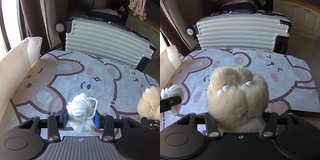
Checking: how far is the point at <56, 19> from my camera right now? About 37.5 centimeters.
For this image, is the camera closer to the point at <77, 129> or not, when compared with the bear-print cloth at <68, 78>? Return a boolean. true
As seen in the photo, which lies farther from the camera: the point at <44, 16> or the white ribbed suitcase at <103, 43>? Looks like the white ribbed suitcase at <103, 43>.
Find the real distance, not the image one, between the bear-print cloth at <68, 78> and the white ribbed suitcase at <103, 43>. Just about 24.1 centimeters.
